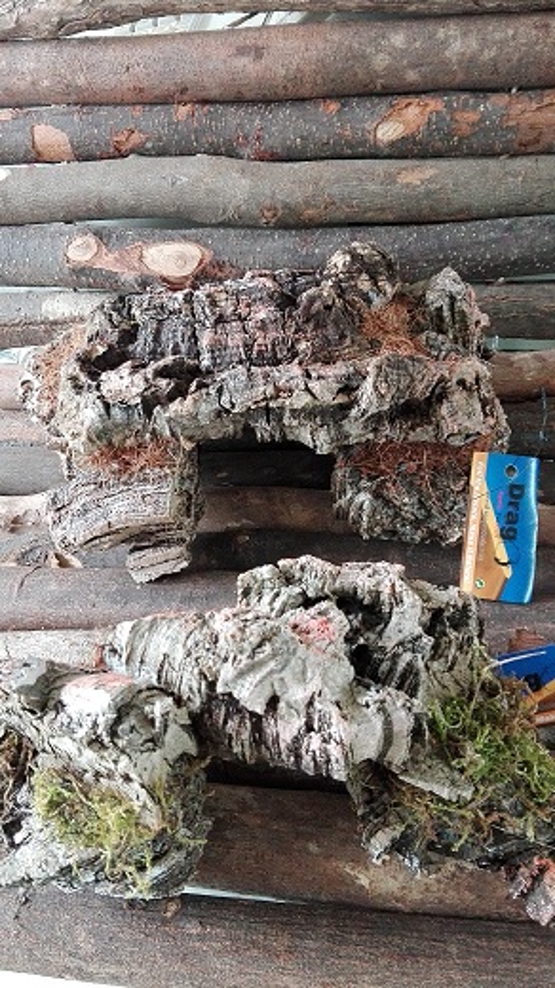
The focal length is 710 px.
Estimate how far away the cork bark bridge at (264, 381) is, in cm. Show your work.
Endpoints: (47, 508), (507, 416)
Real span: about 34.4 cm
Apparent span = sqrt((507 - 47)^2 + (508 - 416)^2) = 469 px
Distance = focal length * real span / apparent span = 710 * 34.4 / 469 = 52.1 cm
